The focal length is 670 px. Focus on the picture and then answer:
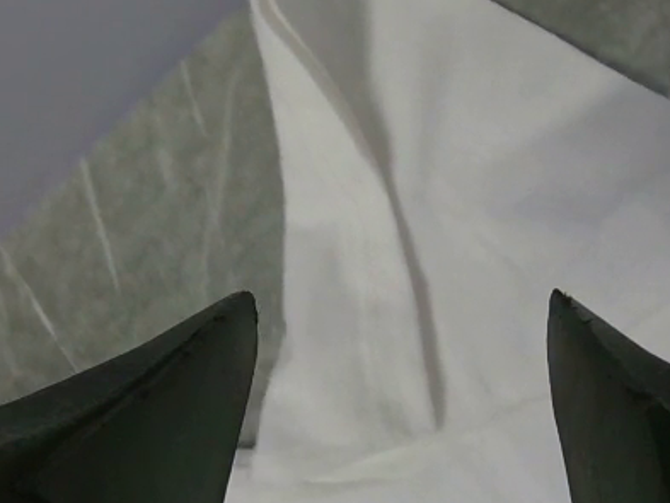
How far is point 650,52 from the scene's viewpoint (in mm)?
177

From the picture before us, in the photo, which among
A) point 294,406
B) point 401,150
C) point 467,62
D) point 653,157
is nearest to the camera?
point 653,157

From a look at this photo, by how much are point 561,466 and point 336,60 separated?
0.528ft

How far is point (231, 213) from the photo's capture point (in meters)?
0.282

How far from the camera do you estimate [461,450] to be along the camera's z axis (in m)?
0.245

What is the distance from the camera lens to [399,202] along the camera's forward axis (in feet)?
0.770

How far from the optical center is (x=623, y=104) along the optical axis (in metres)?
0.184

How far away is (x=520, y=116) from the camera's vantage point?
0.203m

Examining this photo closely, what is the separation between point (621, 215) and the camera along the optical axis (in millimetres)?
192

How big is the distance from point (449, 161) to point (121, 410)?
0.506ft

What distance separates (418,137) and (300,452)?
124 mm

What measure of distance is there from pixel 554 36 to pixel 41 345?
0.314 m

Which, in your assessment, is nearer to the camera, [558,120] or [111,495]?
[111,495]

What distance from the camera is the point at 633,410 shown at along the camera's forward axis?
0.083 metres

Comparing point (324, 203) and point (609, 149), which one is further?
point (324, 203)

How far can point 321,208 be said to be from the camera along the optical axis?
0.250 meters

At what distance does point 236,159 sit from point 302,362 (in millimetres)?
85

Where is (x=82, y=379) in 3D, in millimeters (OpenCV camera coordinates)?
(-36, 18, 101)

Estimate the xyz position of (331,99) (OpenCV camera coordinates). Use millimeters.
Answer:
(-1, -53, 232)

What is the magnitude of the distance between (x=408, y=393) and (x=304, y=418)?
0.129 ft

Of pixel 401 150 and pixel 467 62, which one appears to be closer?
pixel 467 62

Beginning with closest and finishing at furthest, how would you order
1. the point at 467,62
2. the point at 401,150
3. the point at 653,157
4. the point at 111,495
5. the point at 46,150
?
the point at 111,495, the point at 653,157, the point at 467,62, the point at 401,150, the point at 46,150

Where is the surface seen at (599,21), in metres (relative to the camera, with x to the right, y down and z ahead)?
(0.076, -0.067, 0.183)
